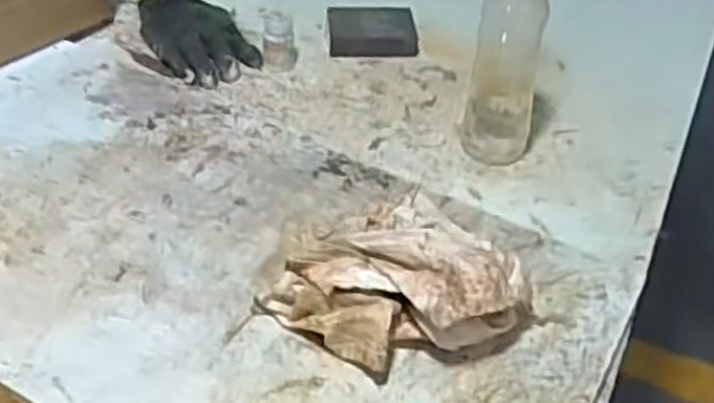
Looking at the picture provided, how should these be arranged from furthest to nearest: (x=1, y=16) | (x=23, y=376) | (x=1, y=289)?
1. (x=1, y=16)
2. (x=1, y=289)
3. (x=23, y=376)

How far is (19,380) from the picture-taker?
0.528 metres

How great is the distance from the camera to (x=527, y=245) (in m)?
0.677

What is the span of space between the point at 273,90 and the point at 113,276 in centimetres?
31.2

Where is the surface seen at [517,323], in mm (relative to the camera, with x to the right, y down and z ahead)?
(117, 90, 593)

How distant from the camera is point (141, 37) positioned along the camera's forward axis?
90.6 cm

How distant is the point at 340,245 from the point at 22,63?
435 millimetres

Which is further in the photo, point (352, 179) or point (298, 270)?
point (352, 179)

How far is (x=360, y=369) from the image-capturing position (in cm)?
55.8

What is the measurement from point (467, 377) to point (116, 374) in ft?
0.802

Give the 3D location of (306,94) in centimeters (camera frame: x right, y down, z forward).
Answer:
(-5.3, -11.2, 84.5)

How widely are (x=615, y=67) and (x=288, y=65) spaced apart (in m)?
0.378

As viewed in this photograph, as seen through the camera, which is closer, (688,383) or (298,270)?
(298,270)

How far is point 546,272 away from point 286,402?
24.5 centimetres

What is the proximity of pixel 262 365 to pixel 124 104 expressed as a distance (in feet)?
1.144

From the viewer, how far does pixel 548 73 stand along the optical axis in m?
0.919

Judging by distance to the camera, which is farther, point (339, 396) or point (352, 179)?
point (352, 179)

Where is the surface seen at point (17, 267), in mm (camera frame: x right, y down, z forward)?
(-264, 51, 607)

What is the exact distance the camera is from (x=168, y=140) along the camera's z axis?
0.744 metres

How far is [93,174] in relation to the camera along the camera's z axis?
0.699 meters

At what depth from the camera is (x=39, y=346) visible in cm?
55.1

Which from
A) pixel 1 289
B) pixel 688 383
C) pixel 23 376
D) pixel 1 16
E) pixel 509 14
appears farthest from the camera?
pixel 688 383

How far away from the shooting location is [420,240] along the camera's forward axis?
57.2 cm
